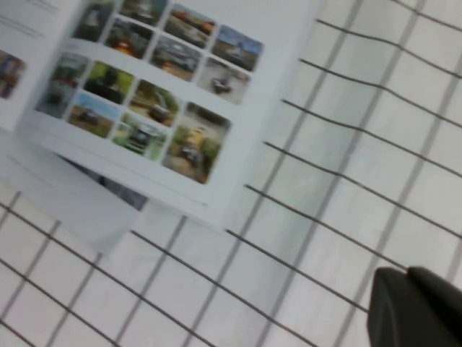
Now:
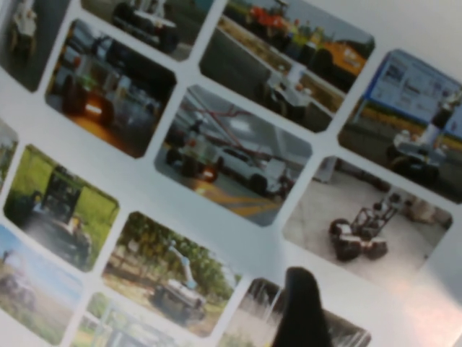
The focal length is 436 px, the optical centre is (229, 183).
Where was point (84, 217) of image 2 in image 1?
[120, 84]
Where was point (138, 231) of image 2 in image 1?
[143, 87]
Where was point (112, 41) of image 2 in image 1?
[132, 23]
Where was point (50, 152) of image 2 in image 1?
[103, 62]
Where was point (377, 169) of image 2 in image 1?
[226, 61]
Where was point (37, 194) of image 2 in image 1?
[96, 78]
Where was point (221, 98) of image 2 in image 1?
[172, 39]
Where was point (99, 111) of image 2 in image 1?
[126, 45]
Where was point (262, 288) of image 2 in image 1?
[190, 105]
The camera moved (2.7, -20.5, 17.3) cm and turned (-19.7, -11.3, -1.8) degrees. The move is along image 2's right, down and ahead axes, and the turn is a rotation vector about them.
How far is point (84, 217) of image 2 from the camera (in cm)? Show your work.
In image 1: (120, 84)
Lens distortion: small
Without the rotation = (120, 84) rotated by (19.7, 11.3, 1.8) degrees = (205, -91)
Shift in y = -91 - 217 = -308 px
Pixels from centre = -91 - 183 = -274 px
Depth = (focal length × move down - pixels from centre × move ahead) / shift = (436 × (-20.5) - (-274) × 17.3) / (-308) = (-8938 - (-4740.2)) / (-308) = -4197.8 / (-308) = 13.6 cm
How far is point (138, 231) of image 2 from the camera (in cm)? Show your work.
In image 1: (143, 87)
Lens distortion: small
Without the rotation = (143, 87) rotated by (19.7, 11.3, 1.8) degrees = (231, -89)
Shift in y = -89 - 231 = -320 px
Pixels from centre = -89 - 183 = -272 px
Depth = (focal length × move down - pixels from centre × move ahead) / shift = (436 × (-20.5) - (-272) × 17.3) / (-320) = (-8938 - (-4705.6)) / (-320) = -4232.4 / (-320) = 13.2 cm
